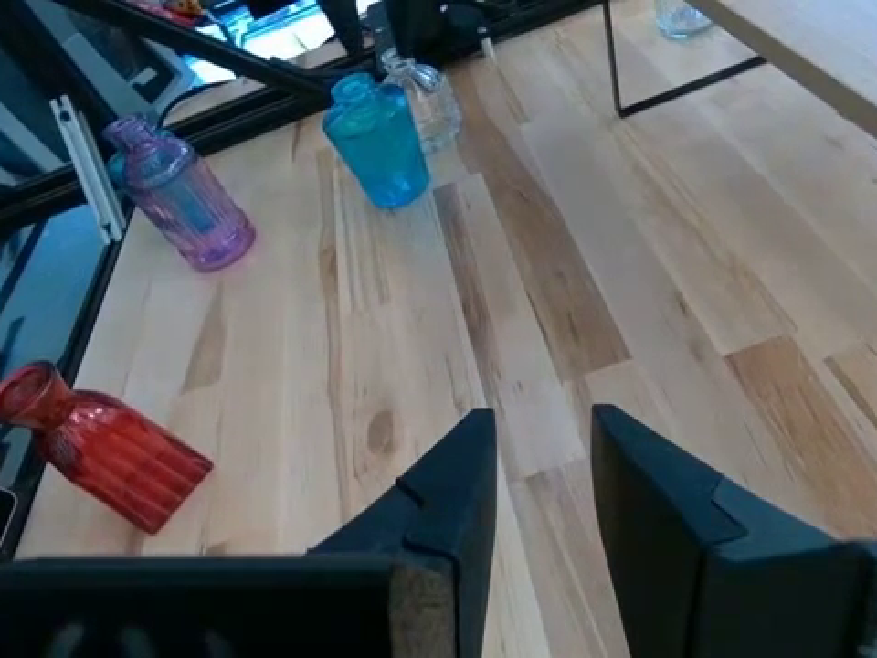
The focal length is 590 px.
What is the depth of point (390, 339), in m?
0.40
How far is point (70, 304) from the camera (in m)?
0.55
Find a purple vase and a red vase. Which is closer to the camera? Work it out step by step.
Purple vase: pixel (174, 189), depth ≈ 46.6 cm
Red vase: pixel (108, 448), depth ≈ 32.3 cm
Compare the depths: 32.3 < 46.6
Closer to the camera: red vase
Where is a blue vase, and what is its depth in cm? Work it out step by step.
Position in the image: (369, 127)
Endpoints: (342, 78), (418, 194)
Span in pixels = √((418 − 342)² + (194 − 78)²) = 139 px
True span ≈ 10.5 cm
Distance from the camera = focal length × true span ÷ span in pixels = 590 × 10.5 ÷ 139 = 44.6 cm
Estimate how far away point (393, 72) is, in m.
0.51
